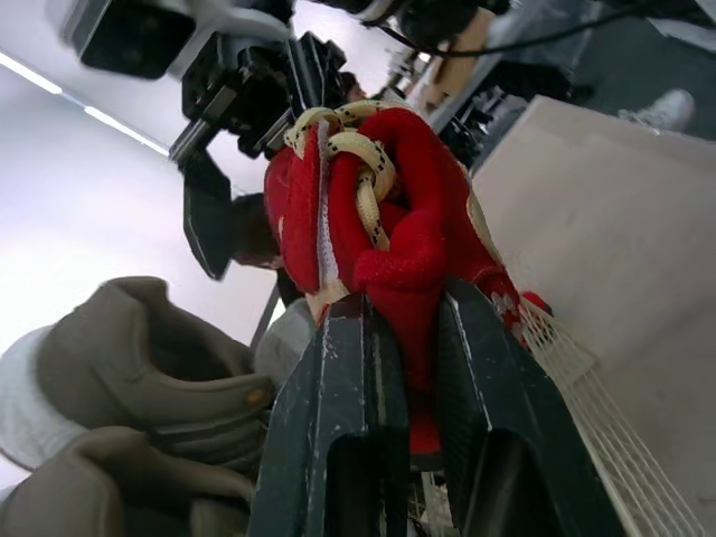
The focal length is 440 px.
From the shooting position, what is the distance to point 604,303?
1.196ft

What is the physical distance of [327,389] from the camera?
2.46 inches

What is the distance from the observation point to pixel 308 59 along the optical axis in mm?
162

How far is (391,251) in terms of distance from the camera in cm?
8.4

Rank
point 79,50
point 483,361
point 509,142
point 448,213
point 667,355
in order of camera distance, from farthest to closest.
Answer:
point 509,142
point 667,355
point 79,50
point 448,213
point 483,361

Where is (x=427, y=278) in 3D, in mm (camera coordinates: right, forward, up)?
(11, 76, -2)

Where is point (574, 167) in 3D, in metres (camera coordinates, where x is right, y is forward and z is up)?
(0.243, 0.504, 0.115)

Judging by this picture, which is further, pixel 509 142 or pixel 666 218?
pixel 509 142

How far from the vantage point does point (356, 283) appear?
8.2cm

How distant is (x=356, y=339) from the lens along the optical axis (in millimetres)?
69

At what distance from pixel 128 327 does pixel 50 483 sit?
70mm

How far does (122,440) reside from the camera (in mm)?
199

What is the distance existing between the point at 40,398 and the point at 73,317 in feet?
0.14

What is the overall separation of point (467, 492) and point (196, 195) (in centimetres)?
17.9

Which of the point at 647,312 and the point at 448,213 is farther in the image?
the point at 647,312

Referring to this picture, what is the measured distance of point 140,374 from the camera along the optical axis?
0.706 ft

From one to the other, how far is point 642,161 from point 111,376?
1.507ft

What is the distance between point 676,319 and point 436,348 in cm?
29.9

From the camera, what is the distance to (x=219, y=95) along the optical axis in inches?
7.10

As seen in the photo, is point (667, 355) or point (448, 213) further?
point (667, 355)

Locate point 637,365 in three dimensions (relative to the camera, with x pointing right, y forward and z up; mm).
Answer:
(193, 309, -69)

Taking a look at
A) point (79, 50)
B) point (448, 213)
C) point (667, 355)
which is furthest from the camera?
point (667, 355)
